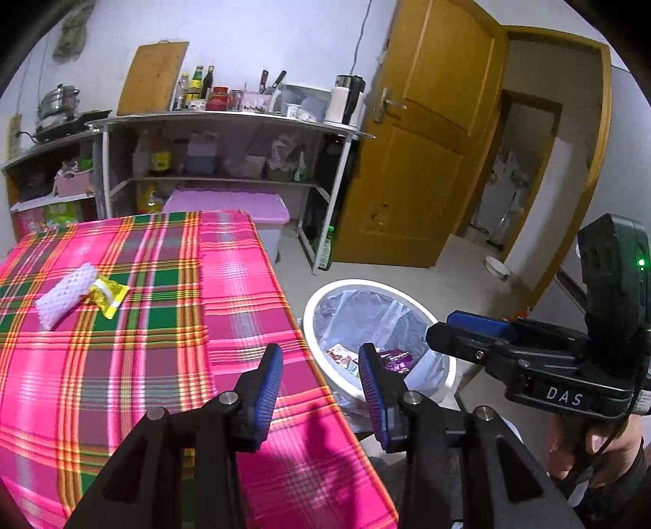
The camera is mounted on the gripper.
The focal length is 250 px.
So how far away from us is the yellow wooden door at (427,162) in this picture, in mm? Reply in plain English. -> The camera is 1158 mm from the yellow wooden door at (427,162).
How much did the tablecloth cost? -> Can't tell from the photo.
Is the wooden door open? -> Yes, the wooden door is open.
Check whether the distance from the camera to the purple wrapper at (393,359) exceeds 500 mm. -> no
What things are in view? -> A table with a plaid cloth, a white foam net, a yellow wrapper, a lined bin, metal shelves with kitchen items, a wooden door, black grippers and a hand.
Measure the pink plaid tablecloth at (142,366) to the white trash bin at (325,303), straight line. [mm] Reply in plain English. -> Close to 278 mm.
